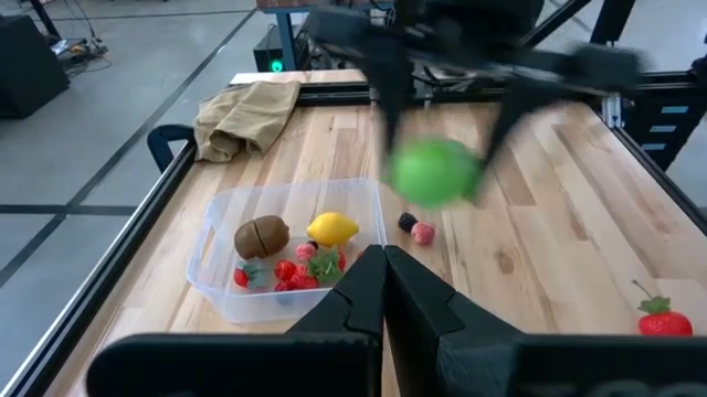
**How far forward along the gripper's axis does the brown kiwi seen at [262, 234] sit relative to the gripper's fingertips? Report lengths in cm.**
about 29.2 centimeters

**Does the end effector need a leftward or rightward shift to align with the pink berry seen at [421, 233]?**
right

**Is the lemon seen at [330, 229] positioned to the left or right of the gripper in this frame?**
left

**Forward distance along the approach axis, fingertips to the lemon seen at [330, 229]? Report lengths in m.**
about 0.294 meters

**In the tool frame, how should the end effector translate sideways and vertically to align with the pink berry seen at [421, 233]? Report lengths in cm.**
right by 7.2 centimeters; down by 13.8 centimeters

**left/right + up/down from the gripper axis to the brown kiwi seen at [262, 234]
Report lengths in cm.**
left by 12.4 centimeters; down by 12.7 centimeters

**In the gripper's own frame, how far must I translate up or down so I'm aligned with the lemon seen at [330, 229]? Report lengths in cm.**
down by 12.2 centimeters

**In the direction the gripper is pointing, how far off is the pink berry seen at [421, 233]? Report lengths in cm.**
about 31.9 centimeters

